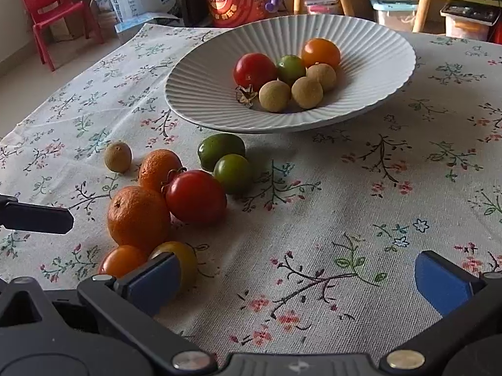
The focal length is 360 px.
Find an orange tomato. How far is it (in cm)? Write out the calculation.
Pixel: (318, 50)
Endpoints: (301, 52), (340, 54)
Size in the image = √((340 − 301)² + (54 − 52)²) = 39 px
True size ≈ 3.4 cm
Depth = focal length × true size / size in the image = 360 × 3.4 / 39 = 31.4 cm
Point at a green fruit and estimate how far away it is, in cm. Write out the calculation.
Pixel: (217, 145)
Endpoints: (199, 159), (241, 139)
Size in the image = √((241 − 199)² + (159 − 139)²) = 47 px
True size ≈ 3.2 cm
Depth = focal length × true size / size in the image = 360 × 3.2 / 47 = 24.5 cm
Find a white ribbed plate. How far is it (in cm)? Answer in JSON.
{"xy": [377, 59], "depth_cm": 29.4}
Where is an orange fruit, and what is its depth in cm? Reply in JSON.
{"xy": [139, 218], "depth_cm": 19.0}
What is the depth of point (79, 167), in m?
0.28
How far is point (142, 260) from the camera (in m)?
0.18
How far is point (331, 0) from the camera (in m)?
1.16
